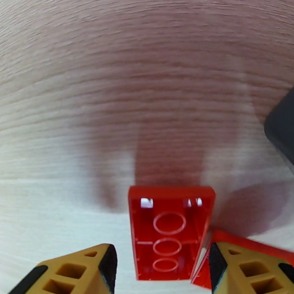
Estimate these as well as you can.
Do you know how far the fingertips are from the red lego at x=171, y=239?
15 mm
